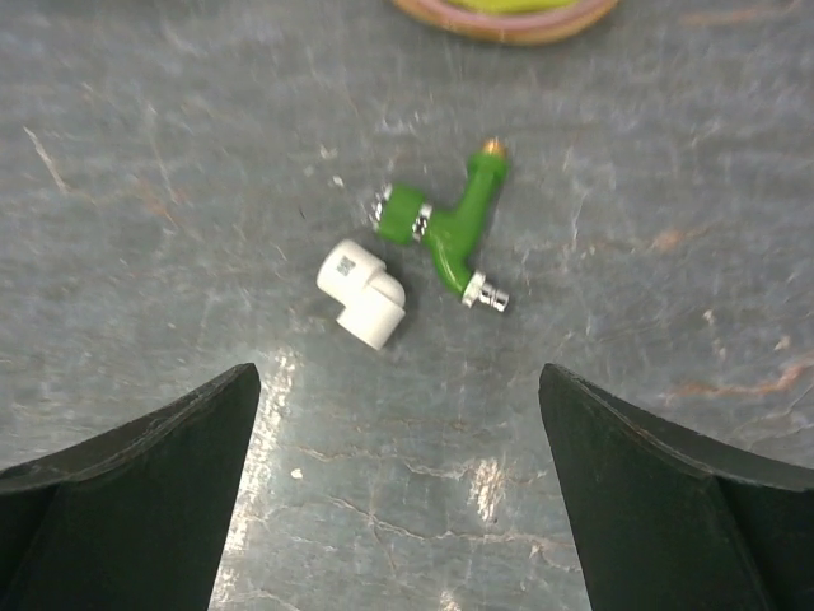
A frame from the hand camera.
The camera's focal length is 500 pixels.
how far ahead of the gripper tips is the green faucet @ (444, 231) along its axis
Report lengths in inches. Round it.
Still 6 inches.

Gripper pointing at the green faucet @ (444, 231) with under 2 inches of offset from its axis? Reply YES or NO.
NO

